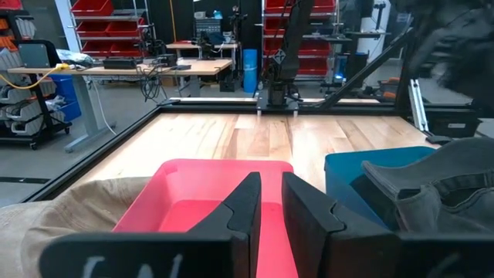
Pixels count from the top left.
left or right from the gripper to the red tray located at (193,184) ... left
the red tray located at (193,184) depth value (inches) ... 14.7
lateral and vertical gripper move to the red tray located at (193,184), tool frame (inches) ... left: 3.7 and down: 5.2
